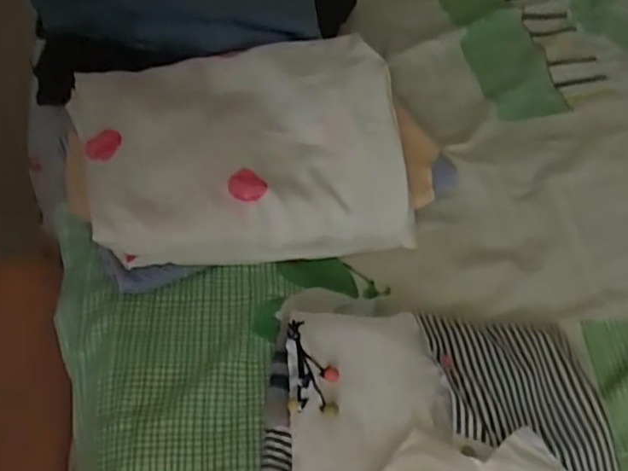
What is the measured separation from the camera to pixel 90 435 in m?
0.41

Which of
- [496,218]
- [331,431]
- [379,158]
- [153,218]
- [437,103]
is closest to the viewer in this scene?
[331,431]

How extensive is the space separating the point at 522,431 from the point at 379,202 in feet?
0.61

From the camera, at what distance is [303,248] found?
1.602 ft

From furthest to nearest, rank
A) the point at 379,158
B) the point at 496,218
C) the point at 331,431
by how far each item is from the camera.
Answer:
the point at 496,218 > the point at 379,158 > the point at 331,431

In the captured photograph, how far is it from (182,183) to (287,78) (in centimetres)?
14.2

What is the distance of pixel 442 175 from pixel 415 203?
49 millimetres

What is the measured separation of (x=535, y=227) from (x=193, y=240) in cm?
30.5

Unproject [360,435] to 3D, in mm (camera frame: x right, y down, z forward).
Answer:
(29, 124, 387)

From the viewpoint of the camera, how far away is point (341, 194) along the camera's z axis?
48.0 centimetres

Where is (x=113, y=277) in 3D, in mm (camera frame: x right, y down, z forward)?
(-151, 32, 460)

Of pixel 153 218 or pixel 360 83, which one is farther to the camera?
pixel 360 83

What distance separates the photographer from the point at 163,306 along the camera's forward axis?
1.474 ft

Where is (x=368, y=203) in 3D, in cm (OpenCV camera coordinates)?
(4.1, -2.4, 47.5)

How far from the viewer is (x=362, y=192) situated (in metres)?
0.48

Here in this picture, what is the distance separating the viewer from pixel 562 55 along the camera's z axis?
735mm

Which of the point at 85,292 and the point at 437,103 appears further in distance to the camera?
the point at 437,103

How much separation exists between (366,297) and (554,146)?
0.879 ft

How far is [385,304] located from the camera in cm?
49.4

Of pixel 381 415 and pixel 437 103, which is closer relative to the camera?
pixel 381 415

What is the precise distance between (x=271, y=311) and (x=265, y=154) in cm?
12.5

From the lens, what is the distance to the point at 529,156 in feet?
2.01

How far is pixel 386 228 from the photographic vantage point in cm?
50.3
